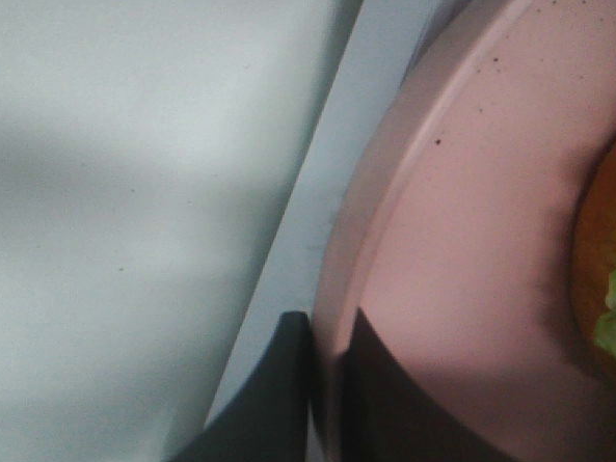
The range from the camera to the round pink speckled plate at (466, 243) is 13.6cm.
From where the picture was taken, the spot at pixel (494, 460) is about 6.6cm away.
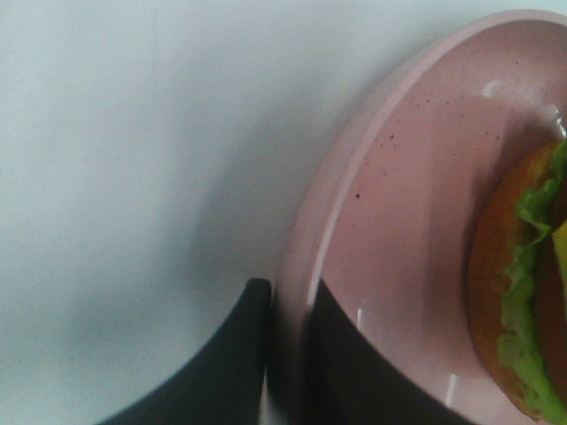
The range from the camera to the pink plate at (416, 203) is 15.1cm.
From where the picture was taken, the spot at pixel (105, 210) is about 11.9cm away.
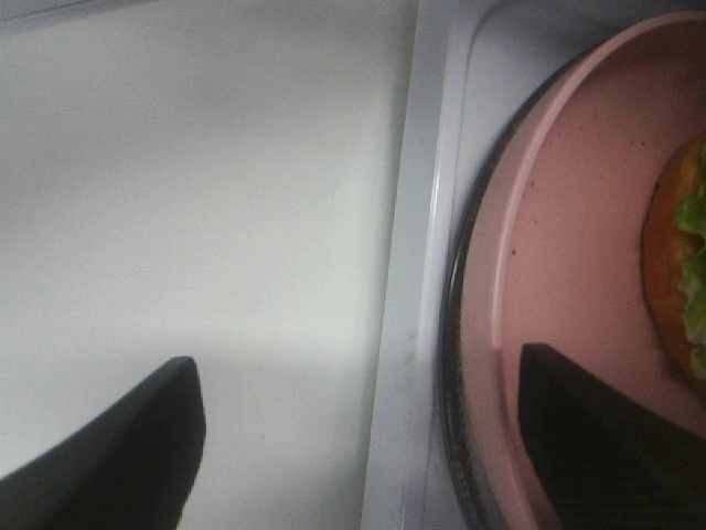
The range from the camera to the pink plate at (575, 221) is 20.7cm.
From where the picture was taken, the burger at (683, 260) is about 19.5cm away.
